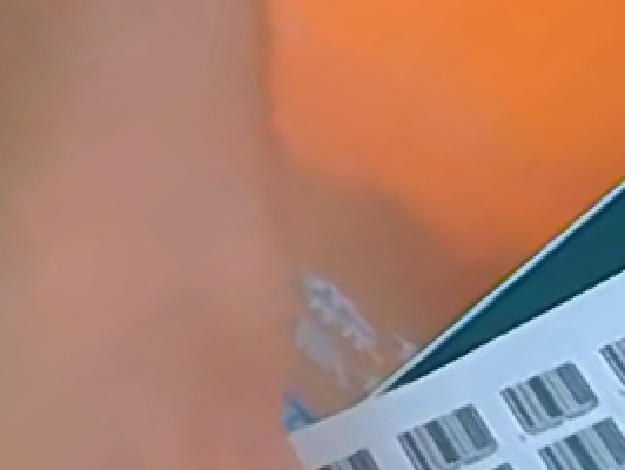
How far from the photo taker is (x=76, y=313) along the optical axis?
18.5 cm

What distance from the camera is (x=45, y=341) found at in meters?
0.180

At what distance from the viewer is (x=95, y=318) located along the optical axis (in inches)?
7.30

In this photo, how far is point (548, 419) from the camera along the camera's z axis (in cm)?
23.6

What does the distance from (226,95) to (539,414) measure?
77mm

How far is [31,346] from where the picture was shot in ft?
0.590

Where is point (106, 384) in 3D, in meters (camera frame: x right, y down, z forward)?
(-0.025, 0.019, 0.178)

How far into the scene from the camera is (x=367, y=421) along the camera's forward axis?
0.775 feet

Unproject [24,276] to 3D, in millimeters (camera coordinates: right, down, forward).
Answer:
(-37, 5, 188)

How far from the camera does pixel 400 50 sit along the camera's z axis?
0.519 metres

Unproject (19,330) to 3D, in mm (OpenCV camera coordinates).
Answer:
(-37, 12, 181)

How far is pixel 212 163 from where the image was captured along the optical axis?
8.98 inches

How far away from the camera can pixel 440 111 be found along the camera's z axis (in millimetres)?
517
